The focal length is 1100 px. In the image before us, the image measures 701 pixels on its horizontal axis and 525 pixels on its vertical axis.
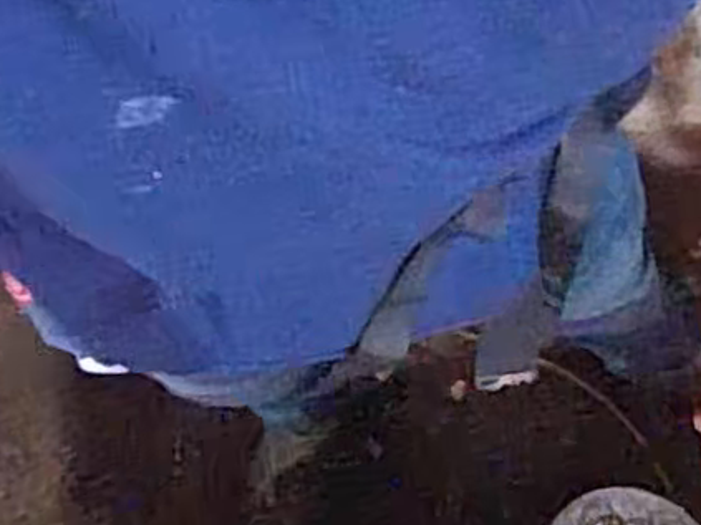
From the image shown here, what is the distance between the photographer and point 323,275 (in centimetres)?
47.5

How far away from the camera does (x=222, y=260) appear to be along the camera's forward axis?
442 mm

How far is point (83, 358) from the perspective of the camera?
579 mm

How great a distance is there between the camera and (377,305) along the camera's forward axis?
0.507 m

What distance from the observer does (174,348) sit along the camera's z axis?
0.537m

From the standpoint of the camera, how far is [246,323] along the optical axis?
0.512 meters
